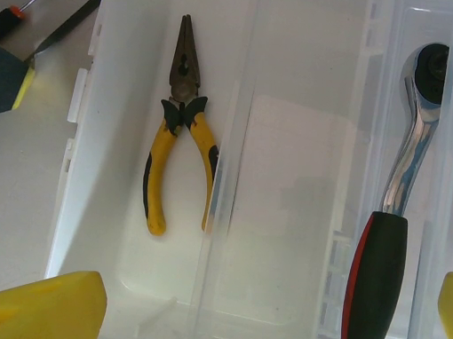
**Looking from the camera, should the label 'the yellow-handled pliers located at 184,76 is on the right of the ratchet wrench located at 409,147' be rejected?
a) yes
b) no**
a

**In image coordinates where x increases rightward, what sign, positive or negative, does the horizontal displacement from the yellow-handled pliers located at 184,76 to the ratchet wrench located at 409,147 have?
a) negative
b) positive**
b

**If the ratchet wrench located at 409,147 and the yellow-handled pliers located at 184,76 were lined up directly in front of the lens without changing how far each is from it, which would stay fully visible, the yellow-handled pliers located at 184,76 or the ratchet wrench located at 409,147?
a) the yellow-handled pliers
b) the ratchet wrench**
b

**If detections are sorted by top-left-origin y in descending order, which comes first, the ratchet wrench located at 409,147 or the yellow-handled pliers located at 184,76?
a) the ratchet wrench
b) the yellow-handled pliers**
a

